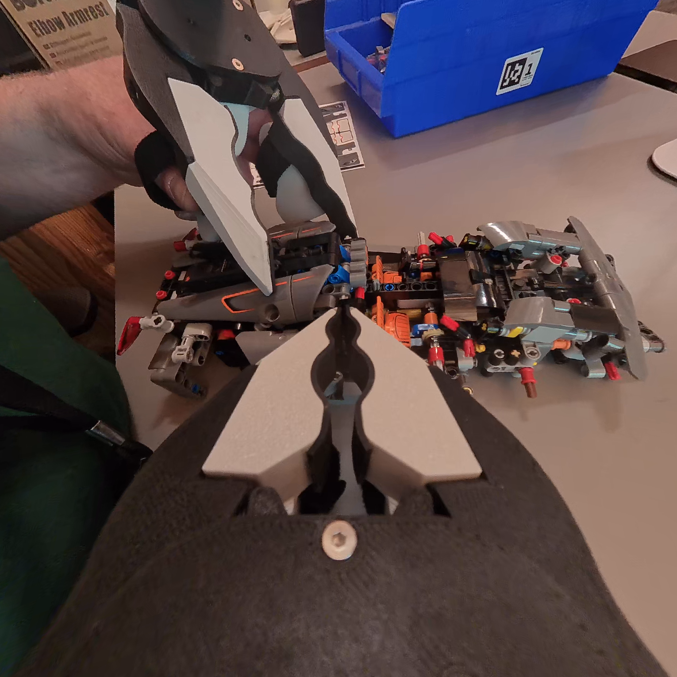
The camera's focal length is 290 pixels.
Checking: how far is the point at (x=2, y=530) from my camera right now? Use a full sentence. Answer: The depth of the point at (x=2, y=530) is 0.118 m.
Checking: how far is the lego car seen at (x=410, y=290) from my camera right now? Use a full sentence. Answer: The depth of the lego car seen at (x=410, y=290) is 0.170 m.
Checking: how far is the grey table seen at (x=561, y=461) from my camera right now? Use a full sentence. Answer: The depth of the grey table seen at (x=561, y=461) is 0.148 m.
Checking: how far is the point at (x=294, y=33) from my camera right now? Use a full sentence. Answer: The depth of the point at (x=294, y=33) is 0.484 m.
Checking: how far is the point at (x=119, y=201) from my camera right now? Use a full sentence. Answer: The depth of the point at (x=119, y=201) is 0.333 m.
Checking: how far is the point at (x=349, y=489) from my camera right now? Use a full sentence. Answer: The depth of the point at (x=349, y=489) is 0.156 m.
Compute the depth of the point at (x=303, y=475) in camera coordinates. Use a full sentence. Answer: The estimated depth of the point at (x=303, y=475) from the camera is 0.071 m.
